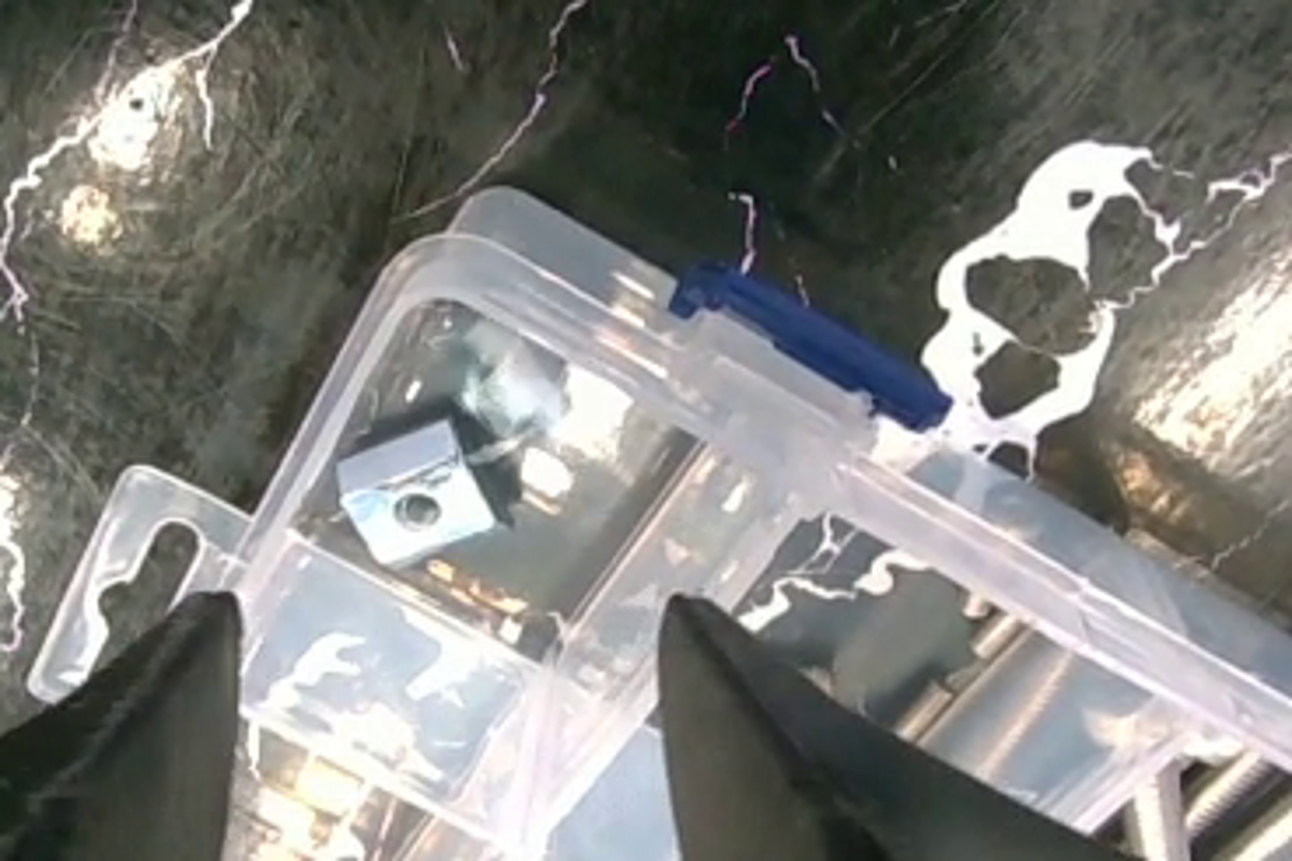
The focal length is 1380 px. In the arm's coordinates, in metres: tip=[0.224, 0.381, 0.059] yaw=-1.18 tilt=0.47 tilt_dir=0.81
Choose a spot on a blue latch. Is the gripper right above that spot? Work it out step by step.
Blue latch: pixel (810, 337)
Spot straight below the gripper: (518, 445)
Error right in the image ≈ 0.036 m
Error up in the image ≈ 0.032 m
Image right, in the arm's axes = (cos(yaw), sin(yaw)) = (cos(-1.18), sin(-1.18)) = (0.381, -0.925)
Image up, in the arm's axes = (-sin(yaw), cos(yaw)) = (0.925, 0.381)
Move = error right · image right + error up · image up = 0.036 · (0.381, -0.925) + 0.032 · (0.925, 0.381) = (0.043, -0.021) m
Goal = tip + move = (0.224, 0.381) + (0.043, -0.021) = (0.267, 0.360) m
Distance to move = √(0.043² + (-0.021)²) = 0.048 m
Lined up (within 0.02 m)? 0.048 ≥ 0.02, so no
